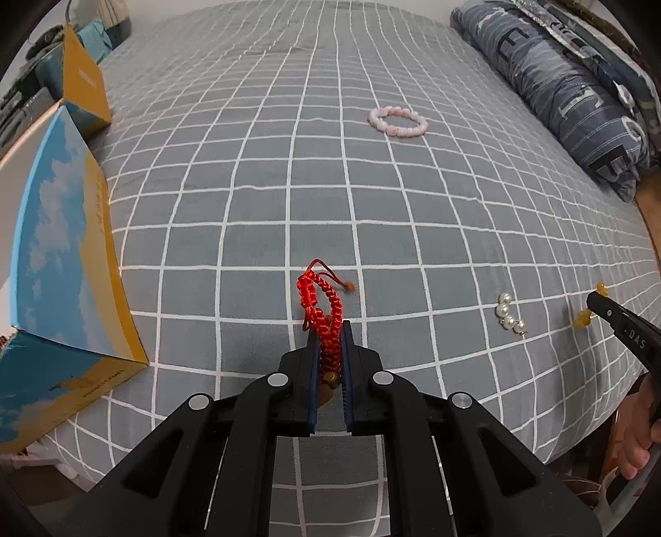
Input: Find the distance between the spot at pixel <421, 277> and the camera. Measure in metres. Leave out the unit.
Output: 0.181
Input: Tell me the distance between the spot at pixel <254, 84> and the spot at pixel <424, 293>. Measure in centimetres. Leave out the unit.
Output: 36.4
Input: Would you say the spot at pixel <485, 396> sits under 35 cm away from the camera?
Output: yes
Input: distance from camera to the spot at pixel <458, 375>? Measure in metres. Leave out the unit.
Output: 0.153
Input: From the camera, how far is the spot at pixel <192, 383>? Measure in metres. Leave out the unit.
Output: 0.137
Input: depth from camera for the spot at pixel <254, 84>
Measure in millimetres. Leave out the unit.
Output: 291
